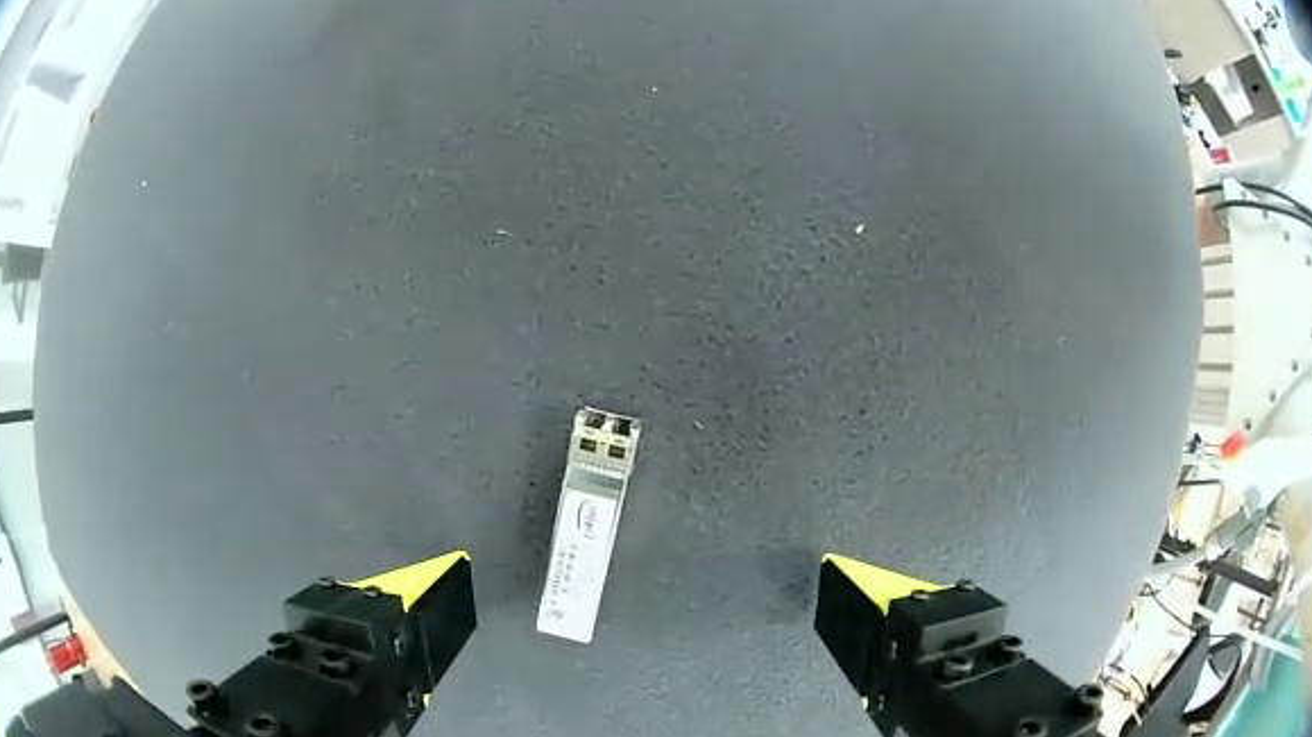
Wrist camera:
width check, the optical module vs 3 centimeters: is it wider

No

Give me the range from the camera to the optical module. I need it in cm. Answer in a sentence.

The z-distance from the camera to the optical module is 10.4 centimeters.

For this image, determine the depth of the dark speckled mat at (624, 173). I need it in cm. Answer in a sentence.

The depth of the dark speckled mat is 10.8 centimeters.

